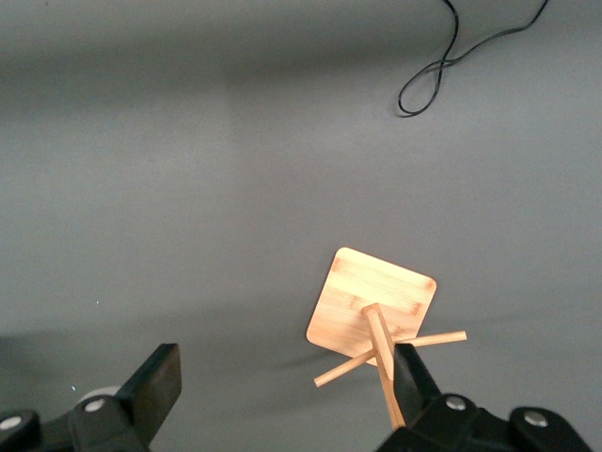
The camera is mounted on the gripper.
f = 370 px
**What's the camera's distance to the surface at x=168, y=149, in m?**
roughly 0.563 meters

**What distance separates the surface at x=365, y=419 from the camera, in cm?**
roughly 59.0 centimeters

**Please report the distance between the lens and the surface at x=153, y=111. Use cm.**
roughly 55.9 centimeters

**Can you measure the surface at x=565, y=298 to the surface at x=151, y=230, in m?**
roughly 0.650 meters

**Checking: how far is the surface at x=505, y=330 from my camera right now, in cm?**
roughly 56.0 centimeters

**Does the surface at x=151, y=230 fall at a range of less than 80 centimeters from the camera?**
yes

